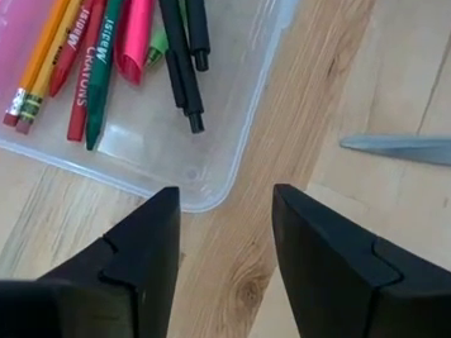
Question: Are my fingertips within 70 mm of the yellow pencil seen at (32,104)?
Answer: no

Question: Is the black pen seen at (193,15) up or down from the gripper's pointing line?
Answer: up

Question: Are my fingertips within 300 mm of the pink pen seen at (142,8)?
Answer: yes

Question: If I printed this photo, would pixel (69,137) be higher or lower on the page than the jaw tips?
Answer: higher

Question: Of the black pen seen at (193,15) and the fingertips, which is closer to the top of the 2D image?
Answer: the black pen seen at (193,15)

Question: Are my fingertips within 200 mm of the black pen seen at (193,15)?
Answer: yes

